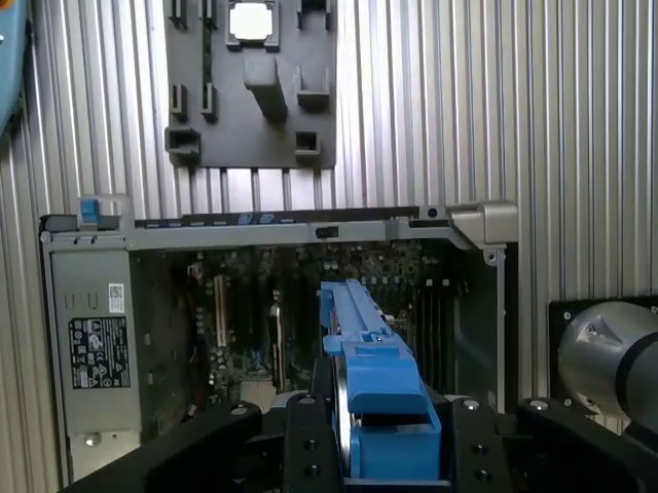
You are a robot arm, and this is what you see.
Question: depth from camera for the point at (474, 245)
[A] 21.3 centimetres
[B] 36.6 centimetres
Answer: [B] 36.6 centimetres

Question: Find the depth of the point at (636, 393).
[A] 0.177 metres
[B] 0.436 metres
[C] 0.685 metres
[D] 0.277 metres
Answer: [B] 0.436 metres

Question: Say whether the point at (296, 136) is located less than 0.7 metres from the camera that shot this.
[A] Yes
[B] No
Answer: [A] Yes

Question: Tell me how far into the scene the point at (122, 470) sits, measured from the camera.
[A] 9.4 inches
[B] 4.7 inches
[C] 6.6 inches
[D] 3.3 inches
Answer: [D] 3.3 inches

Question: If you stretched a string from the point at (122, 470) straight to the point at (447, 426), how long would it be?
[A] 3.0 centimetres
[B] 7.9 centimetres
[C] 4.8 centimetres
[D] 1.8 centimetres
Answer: [B] 7.9 centimetres

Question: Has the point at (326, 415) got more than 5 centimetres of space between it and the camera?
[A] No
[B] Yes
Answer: [B] Yes

